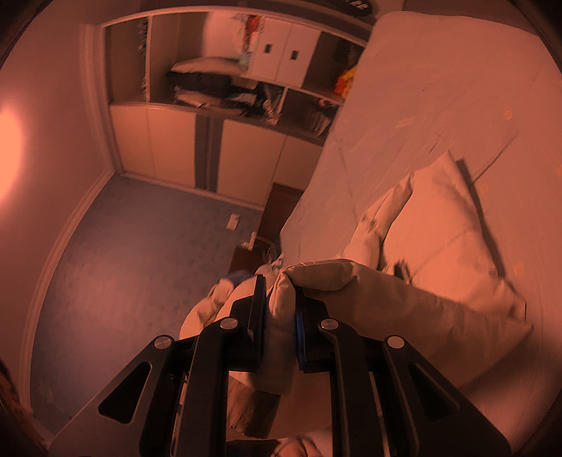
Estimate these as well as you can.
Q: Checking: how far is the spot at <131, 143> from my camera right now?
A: Maybe 1.73 m.
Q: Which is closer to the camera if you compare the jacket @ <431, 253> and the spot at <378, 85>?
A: The jacket @ <431, 253>, it seems.
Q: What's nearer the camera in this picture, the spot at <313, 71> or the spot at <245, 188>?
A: The spot at <313, 71> is closer.
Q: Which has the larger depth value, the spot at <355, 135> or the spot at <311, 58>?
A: the spot at <311, 58>
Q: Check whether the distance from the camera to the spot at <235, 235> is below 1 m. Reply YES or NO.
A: NO
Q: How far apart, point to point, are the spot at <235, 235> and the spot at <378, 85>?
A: Approximately 1.77 m.
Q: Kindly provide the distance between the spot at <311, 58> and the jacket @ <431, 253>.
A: About 1.49 m, straight-line.
